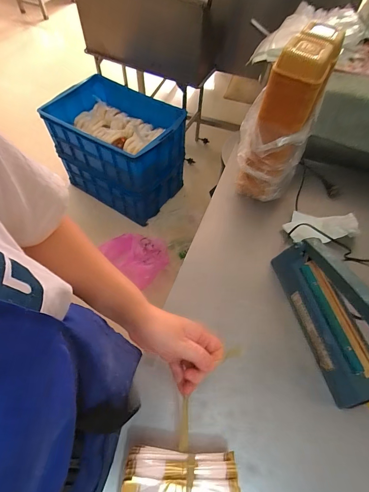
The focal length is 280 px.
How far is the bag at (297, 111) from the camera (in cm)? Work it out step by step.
Endpoints: (318, 22), (249, 197)
Actual size ≈ 41.5 cm
Size in pixels = √((318 - 249)² + (197 - 22)²) = 188 px
Depth = focal length · actual size / size in pixels = 280 · 41.5 / 188 = 61.8 cm
